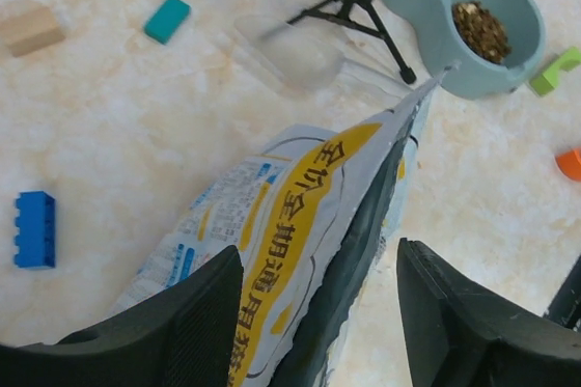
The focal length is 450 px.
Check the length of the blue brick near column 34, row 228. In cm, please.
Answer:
6.5 cm
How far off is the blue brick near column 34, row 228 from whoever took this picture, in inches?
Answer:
14.6 in
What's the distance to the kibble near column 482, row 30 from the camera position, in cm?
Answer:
55.9 cm
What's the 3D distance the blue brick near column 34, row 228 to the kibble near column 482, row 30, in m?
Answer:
0.532 m
